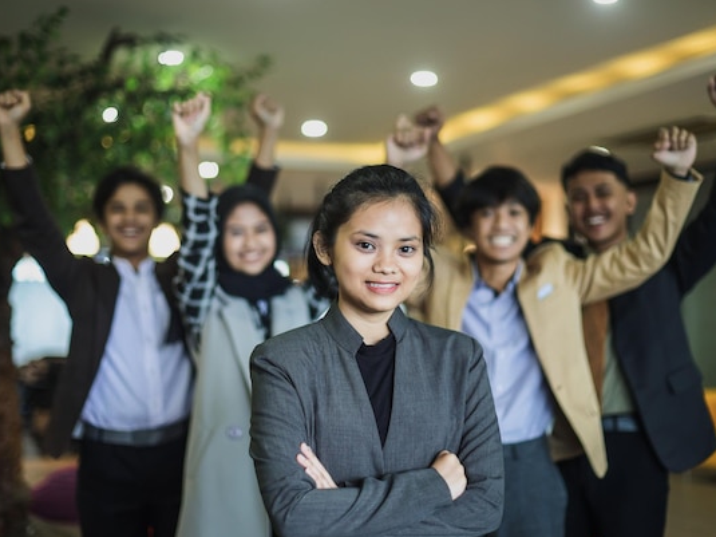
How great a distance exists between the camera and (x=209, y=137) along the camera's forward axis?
20.9 ft

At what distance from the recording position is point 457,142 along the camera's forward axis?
9.43 meters

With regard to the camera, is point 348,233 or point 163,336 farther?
point 163,336

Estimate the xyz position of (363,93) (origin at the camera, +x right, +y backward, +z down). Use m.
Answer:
(0.04, -7.57, -1.28)

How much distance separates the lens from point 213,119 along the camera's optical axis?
19.5 ft

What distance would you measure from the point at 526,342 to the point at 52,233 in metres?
1.50

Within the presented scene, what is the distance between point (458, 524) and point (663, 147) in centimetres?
155

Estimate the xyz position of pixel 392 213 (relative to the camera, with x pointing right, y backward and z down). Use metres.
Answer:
(0.06, -1.85, -0.10)

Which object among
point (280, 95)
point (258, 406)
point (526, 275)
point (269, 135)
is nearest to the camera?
point (258, 406)

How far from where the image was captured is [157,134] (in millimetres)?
5373

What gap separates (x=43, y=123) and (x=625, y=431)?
10.5 feet

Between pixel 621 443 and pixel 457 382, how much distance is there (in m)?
1.46

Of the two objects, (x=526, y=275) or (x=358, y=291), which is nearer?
(x=358, y=291)

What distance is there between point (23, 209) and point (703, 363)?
5.27 metres

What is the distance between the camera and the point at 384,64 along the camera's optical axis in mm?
6645

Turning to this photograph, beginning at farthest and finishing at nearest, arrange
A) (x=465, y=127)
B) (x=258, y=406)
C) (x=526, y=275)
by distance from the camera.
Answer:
(x=465, y=127)
(x=526, y=275)
(x=258, y=406)

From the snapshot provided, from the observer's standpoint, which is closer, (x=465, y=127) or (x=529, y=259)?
(x=529, y=259)

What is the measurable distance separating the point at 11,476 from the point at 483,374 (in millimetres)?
3736

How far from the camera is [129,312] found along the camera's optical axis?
10.8ft

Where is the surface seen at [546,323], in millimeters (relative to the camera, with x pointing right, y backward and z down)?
(522, -2880, 152)

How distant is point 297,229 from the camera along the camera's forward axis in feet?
47.3

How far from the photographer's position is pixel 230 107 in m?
5.81

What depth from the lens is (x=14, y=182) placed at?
3214mm
